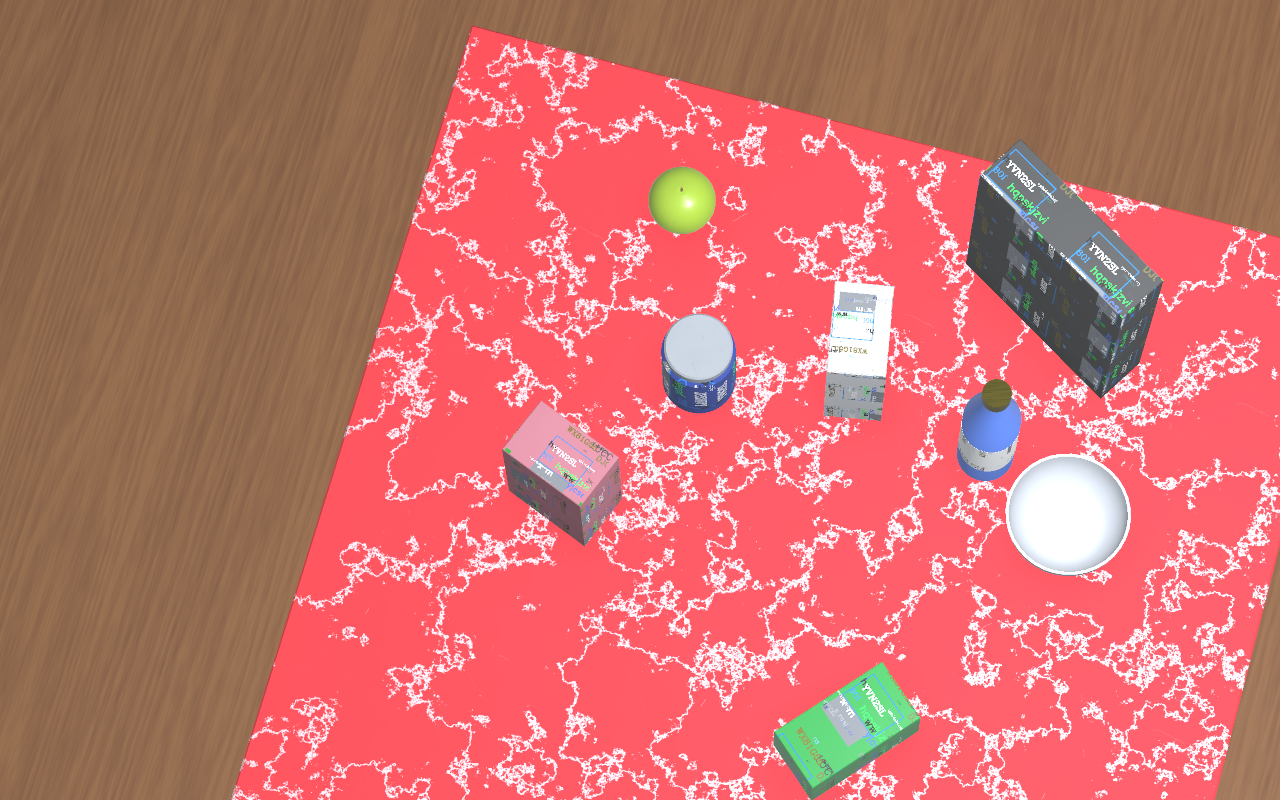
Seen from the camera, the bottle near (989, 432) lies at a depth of 4.90 meters.
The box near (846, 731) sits 4.91 meters from the camera.
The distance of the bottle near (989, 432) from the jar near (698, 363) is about 0.31 meters.
